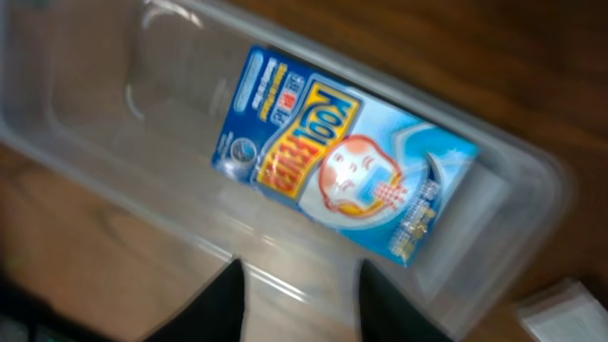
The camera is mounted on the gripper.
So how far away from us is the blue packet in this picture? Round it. 9 inches
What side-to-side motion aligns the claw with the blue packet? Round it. Right 1 inch
